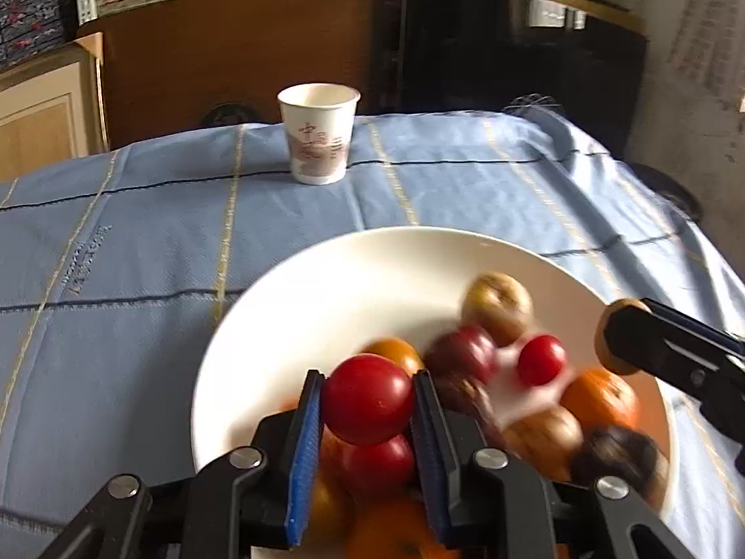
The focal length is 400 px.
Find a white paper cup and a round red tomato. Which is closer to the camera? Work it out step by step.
White paper cup: at (318, 132), depth: about 33.3 cm
Round red tomato: at (369, 408), depth: about 10.6 cm
Depths: 10.6 < 33.3
Closer: round red tomato
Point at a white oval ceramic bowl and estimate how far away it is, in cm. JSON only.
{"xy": [307, 311], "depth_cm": 23.5}
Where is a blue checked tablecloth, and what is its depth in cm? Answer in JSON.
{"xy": [46, 324], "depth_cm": 22.8}
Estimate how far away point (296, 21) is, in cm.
92.5
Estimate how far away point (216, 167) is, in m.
0.390
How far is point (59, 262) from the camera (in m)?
0.275
